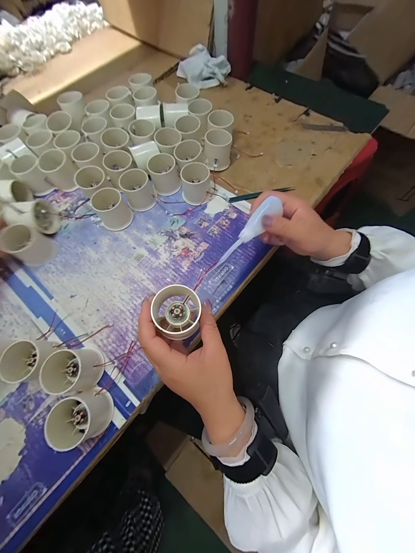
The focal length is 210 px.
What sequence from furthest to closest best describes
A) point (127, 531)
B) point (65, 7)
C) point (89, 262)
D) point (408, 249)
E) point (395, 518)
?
1. point (65, 7)
2. point (127, 531)
3. point (89, 262)
4. point (408, 249)
5. point (395, 518)

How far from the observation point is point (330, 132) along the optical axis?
44.9 cm

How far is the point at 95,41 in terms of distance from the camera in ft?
2.046

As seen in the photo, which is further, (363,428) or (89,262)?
(89,262)

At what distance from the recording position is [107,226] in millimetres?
378

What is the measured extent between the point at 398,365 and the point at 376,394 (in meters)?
0.032

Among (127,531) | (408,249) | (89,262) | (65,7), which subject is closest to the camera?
(408,249)

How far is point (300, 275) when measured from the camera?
403mm

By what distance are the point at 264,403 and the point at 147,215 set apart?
1.170 feet

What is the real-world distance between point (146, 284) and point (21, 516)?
0.309m

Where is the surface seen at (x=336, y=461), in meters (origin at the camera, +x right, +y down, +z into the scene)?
(0.104, 0.149, 0.166)

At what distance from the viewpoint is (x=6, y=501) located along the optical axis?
0.807 feet

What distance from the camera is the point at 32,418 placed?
0.907ft

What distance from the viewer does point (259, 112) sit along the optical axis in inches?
18.91

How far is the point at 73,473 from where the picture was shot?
25.3 centimetres

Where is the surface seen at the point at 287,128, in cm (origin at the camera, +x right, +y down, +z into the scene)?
(17.7, -32.8, 45.8)

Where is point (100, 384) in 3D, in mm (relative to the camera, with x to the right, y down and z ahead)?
(-149, 151, 287)

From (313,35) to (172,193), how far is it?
2.967 feet

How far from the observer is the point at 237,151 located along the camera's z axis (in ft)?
1.416

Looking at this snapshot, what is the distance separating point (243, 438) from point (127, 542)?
0.595m

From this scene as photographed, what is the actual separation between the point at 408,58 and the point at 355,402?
221.7 cm

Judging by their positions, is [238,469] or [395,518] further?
[238,469]

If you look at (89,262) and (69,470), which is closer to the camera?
(69,470)
